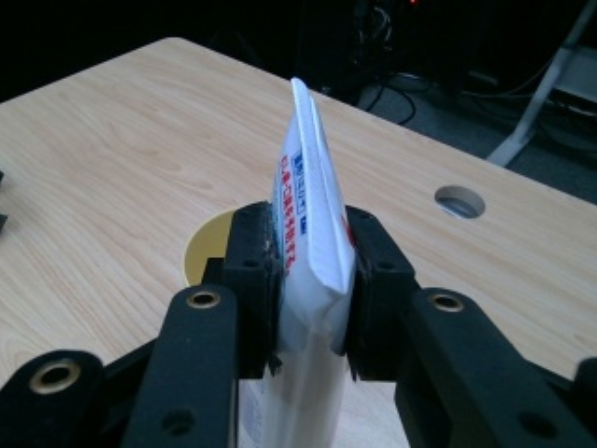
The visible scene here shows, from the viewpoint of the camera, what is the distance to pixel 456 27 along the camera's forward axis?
59.58 inches

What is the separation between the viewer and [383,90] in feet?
6.228

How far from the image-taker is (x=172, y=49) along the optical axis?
25.52 inches

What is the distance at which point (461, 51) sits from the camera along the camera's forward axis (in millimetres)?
1464

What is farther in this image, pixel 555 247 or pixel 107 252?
pixel 555 247

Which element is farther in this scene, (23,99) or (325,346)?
(23,99)

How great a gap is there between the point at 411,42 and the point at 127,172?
177.2 centimetres

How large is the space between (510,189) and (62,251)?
0.451 meters

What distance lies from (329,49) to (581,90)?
882mm

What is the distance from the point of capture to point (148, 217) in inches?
15.23

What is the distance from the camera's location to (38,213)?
384 mm

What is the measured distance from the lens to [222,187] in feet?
1.386

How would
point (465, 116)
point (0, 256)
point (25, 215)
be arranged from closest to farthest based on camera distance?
point (0, 256) → point (25, 215) → point (465, 116)

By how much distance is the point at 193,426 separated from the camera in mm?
47

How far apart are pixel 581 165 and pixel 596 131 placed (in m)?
0.283

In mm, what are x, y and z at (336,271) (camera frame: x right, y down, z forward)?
(7, 9, 77)

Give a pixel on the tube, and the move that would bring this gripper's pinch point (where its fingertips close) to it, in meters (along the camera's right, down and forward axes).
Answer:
[312, 224], offset (0.003, -0.006, -0.029)

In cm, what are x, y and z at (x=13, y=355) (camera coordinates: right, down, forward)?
(-21.1, 9.8, 28.4)
